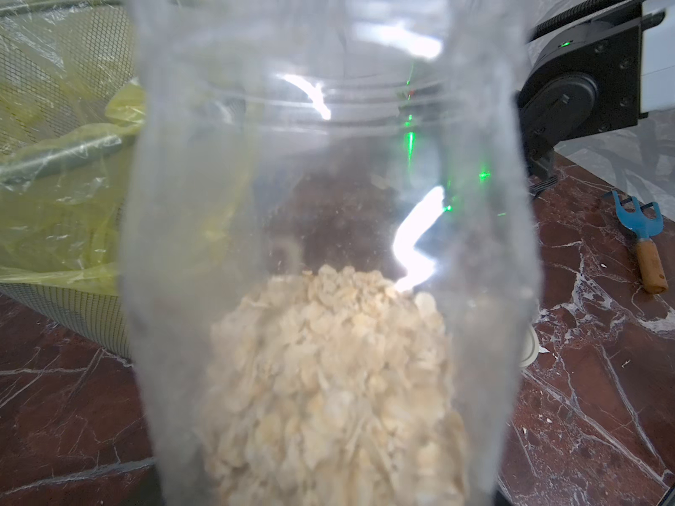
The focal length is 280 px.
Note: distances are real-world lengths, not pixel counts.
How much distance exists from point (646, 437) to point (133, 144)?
53.1 centimetres

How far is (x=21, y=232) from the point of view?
0.129 metres

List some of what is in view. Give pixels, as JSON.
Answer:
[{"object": "oatmeal", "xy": [331, 395]}]

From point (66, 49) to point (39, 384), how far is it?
0.346 meters

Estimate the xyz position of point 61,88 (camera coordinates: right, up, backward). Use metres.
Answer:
(-0.276, 0.154, -0.273)

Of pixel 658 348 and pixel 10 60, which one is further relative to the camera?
pixel 658 348

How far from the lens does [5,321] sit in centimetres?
36.4

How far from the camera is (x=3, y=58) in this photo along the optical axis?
240 mm

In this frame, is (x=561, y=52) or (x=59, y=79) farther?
(x=59, y=79)

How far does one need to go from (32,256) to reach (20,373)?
323mm

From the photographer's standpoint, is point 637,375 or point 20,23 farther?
point 637,375

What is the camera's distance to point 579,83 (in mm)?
192

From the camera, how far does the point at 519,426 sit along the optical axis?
32.3 cm

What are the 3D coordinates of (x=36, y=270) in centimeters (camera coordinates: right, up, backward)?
(-16.1, -0.9, -14.6)

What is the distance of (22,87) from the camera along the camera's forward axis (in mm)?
255

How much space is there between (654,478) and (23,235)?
21.67 inches

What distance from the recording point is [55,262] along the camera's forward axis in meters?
0.149

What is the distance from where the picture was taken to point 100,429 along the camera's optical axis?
0.301 metres
